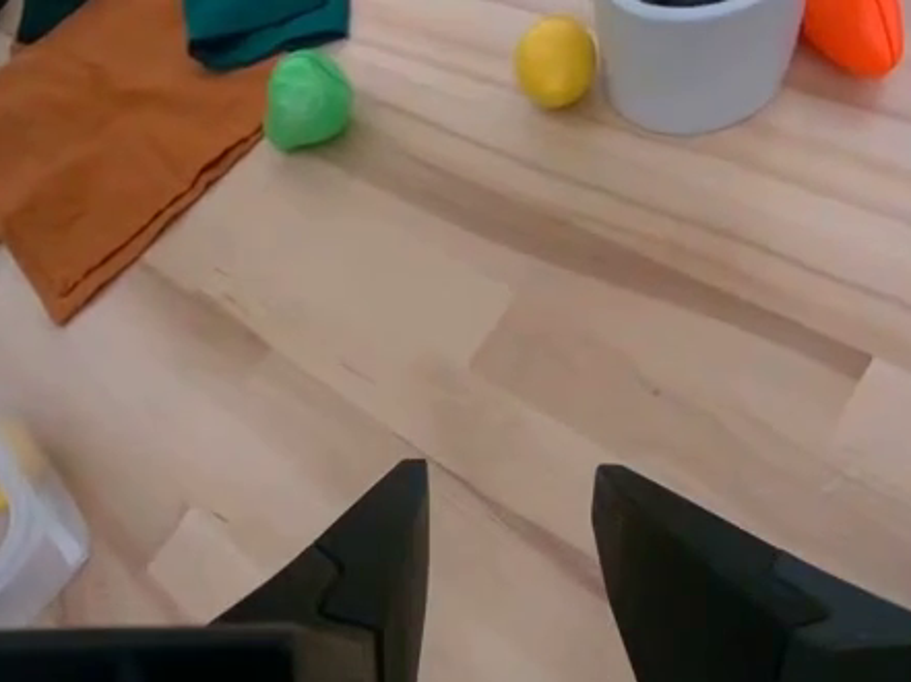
fingertip-to-yellow lemon at pixel 554,52 lateral offset (inches) ... right 1.9
lateral gap from the gripper to the white pot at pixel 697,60 (inches) ... right 4.2
lateral gap from the gripper to the green ball (inches) ... left 3.3
